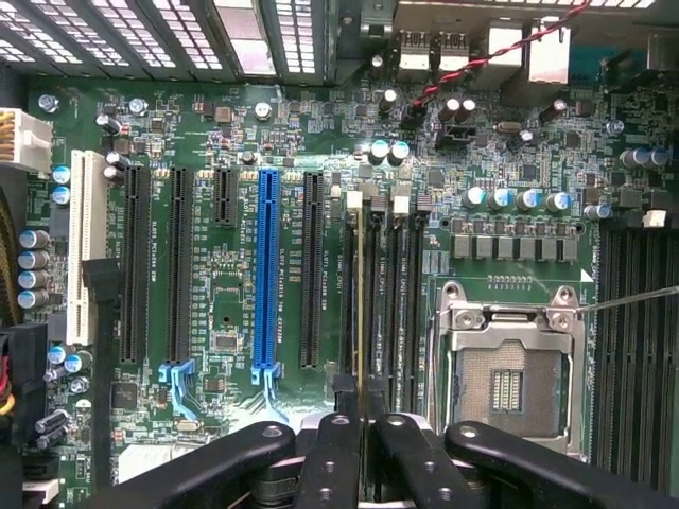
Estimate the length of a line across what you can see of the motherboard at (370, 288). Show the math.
Physical size ≈ 27.0 cm
Edges: (34, 292), (597, 286)
Size in pixels = √((597 − 34)² + (292 − 286)²) = 563 px
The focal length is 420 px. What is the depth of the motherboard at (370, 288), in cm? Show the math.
Distance from the camera = focal length × physical size / size in pixels = 420 × 27.0 / 563 = 20.1 cm
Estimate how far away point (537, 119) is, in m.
0.203
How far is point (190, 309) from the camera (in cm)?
19.9
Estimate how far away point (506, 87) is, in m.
0.193
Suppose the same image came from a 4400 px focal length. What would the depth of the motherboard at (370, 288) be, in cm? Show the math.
Distance from the camera = focal length × physical size / size in pixels = 4400 × 27.0 / 563 = 211.0 cm
